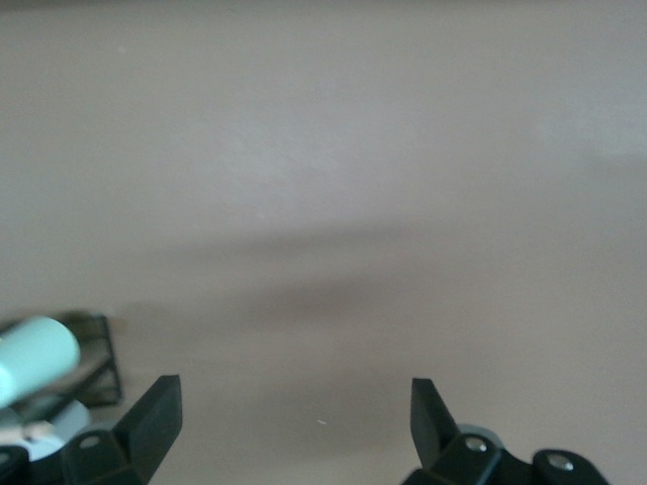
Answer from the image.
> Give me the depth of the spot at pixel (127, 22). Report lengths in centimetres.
about 50 centimetres
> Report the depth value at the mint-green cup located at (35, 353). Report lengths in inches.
about 17 inches
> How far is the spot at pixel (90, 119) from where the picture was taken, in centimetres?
about 51 centimetres
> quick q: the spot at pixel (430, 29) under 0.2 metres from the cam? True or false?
false
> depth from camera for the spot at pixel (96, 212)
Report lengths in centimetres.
about 53 centimetres
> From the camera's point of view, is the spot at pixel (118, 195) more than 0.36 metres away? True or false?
true
